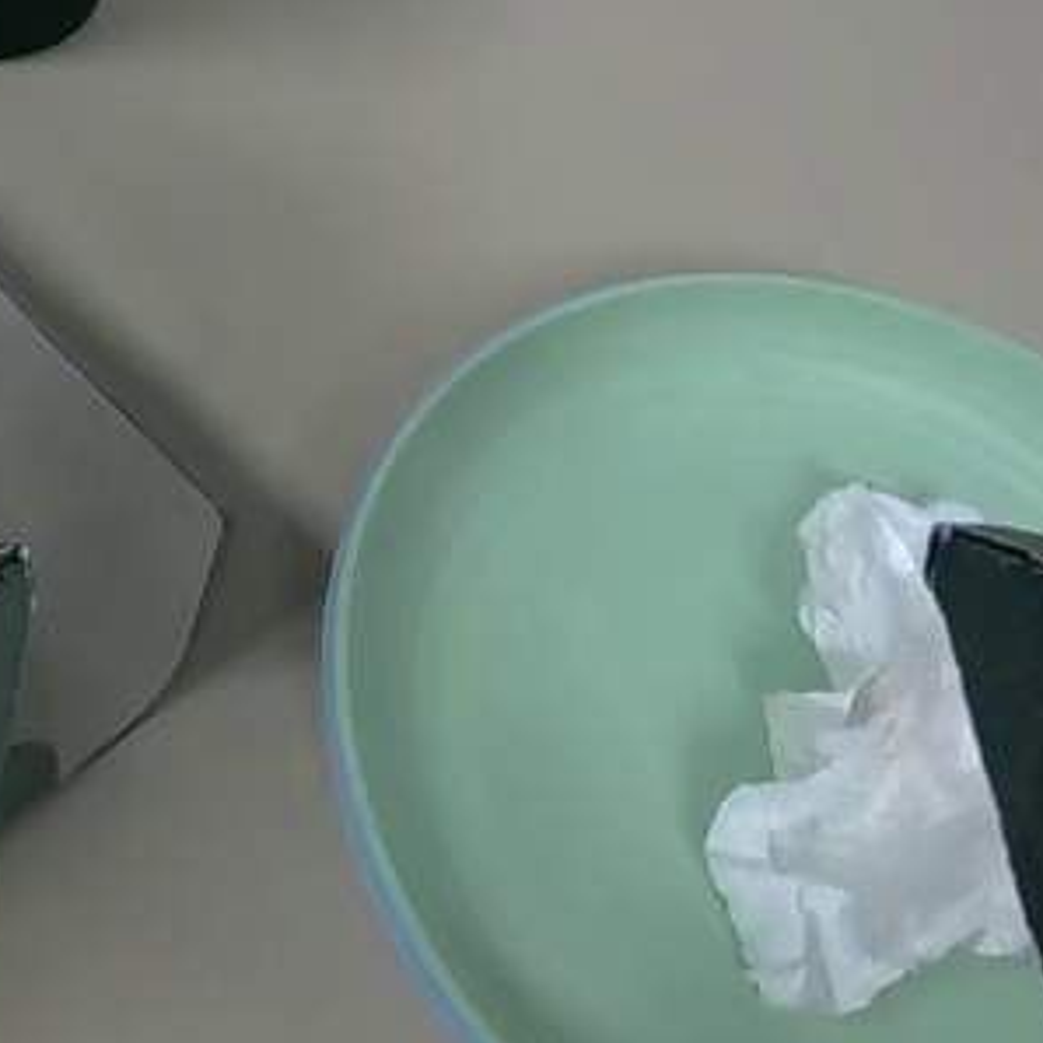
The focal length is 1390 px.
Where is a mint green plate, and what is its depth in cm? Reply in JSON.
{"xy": [561, 614], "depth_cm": 25.5}
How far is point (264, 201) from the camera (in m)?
0.311
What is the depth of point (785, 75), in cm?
36.2
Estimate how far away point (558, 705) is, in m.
0.245
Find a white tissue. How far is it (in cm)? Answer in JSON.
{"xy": [855, 866], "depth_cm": 22.8}
